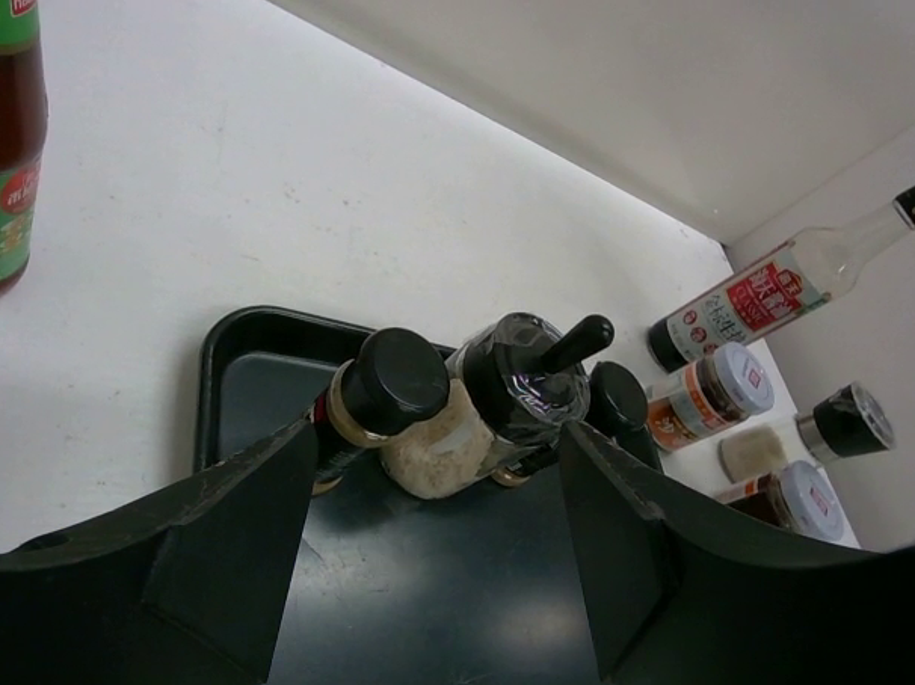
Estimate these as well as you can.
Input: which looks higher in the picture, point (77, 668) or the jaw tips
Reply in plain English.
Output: The jaw tips are higher in the picture.
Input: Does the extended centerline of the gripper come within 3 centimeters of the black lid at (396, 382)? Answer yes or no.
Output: No.
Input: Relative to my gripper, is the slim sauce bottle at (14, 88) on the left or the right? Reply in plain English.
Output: My answer: left.
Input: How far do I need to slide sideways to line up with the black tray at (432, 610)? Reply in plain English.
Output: Approximately 0.6 centimeters left.
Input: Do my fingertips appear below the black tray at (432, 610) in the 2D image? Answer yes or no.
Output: No.
